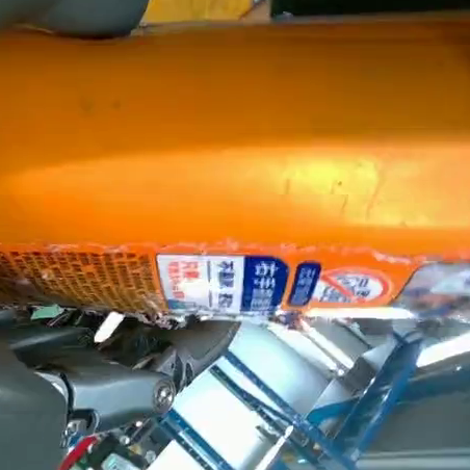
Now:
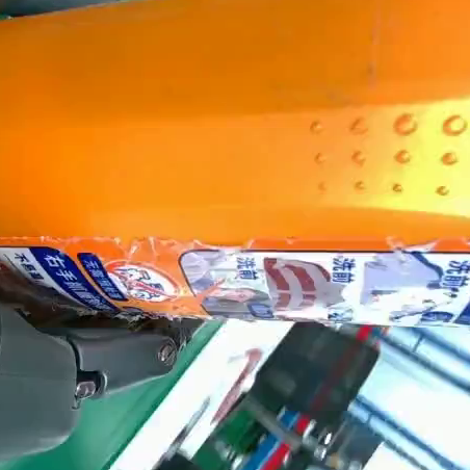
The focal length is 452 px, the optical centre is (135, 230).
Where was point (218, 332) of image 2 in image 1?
hidden
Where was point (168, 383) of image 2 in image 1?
out of view
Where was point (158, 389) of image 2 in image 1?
out of view
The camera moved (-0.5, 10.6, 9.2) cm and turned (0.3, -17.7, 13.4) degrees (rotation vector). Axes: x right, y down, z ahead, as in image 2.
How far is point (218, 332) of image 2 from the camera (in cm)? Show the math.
Match in image 1: hidden, so can't triangulate
Depth ≈ 85.3 cm
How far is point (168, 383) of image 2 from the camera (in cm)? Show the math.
Match in image 1: out of view, so can't triangulate
Depth ≈ 79.7 cm
